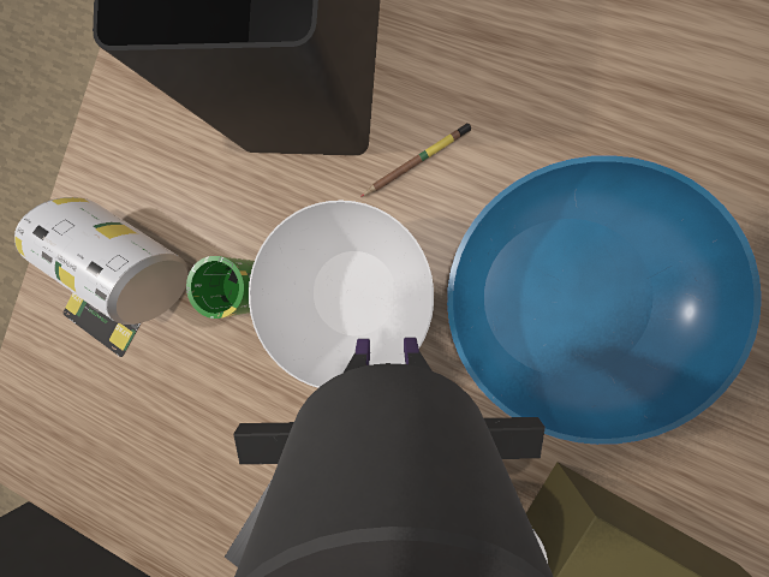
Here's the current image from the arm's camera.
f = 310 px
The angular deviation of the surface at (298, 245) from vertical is 32°.
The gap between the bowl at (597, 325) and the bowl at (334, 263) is 12 millimetres.
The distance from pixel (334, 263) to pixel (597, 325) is 231 millimetres.
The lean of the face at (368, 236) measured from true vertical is 36°.
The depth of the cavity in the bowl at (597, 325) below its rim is 46 millimetres.
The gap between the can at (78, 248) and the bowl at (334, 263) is 91 millimetres.
